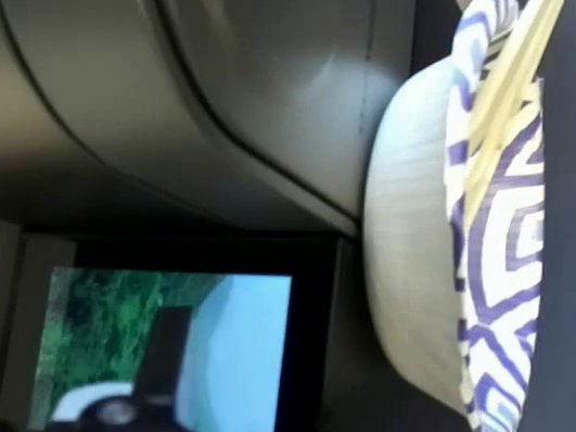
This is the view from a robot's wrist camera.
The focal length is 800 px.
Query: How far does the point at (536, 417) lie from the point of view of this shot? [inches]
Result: About 25.9 inches.
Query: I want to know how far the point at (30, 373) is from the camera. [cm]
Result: About 27.0 centimetres.
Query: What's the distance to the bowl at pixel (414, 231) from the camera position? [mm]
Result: About 217 millimetres.
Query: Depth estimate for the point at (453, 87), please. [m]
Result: About 0.207 metres.
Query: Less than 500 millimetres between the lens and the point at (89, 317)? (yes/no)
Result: Yes.
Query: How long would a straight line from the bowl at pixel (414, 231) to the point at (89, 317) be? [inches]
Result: About 4.6 inches.
